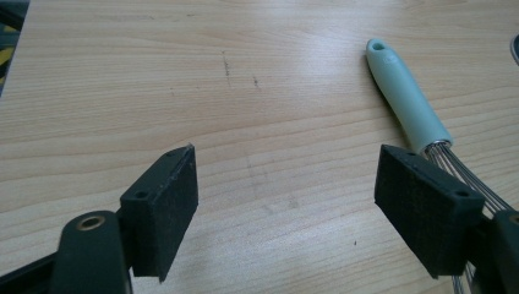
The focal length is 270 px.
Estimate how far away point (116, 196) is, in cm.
14.8
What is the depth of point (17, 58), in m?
0.192
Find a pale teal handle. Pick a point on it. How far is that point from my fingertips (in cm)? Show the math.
Where the fingertips would meet: at (282, 164), depth ≈ 11.4 cm
Pale teal handle: at (426, 131), depth ≈ 17.2 cm
Forward = object depth - fingertip depth = 17.2 - 11.4 = 5.8 cm
Right of the fingertips ≈ 9.9 cm
Down from the fingertips ≈ -1.8 cm
Total distance = √(forward² + right² + down²) = √(5.8² + 9.9² + (-1.8)²) = 11.6 cm
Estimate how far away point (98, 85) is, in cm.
18.9
